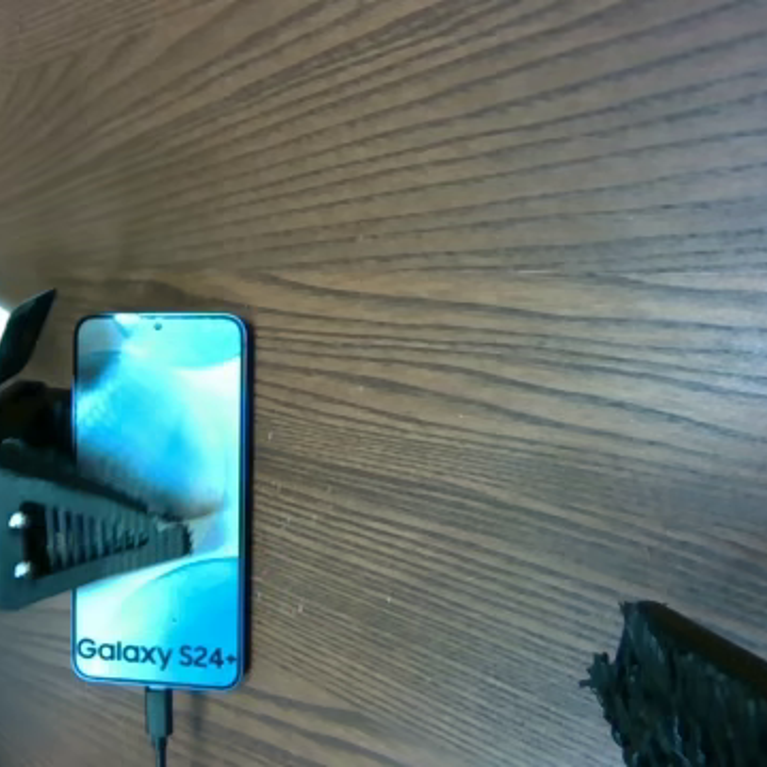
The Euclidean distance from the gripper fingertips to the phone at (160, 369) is 20.6 centimeters.
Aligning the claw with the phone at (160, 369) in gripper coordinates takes 5.3 centimeters to the left and 4.5 centimeters down.
